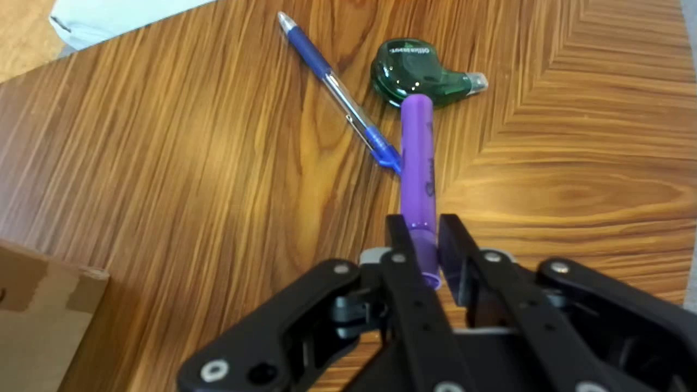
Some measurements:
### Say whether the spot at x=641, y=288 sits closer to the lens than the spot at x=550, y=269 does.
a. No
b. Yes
a. No

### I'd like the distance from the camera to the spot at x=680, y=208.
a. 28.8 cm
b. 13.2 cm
a. 28.8 cm

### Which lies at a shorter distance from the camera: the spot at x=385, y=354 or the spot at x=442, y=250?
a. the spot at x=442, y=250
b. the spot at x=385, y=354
b. the spot at x=385, y=354

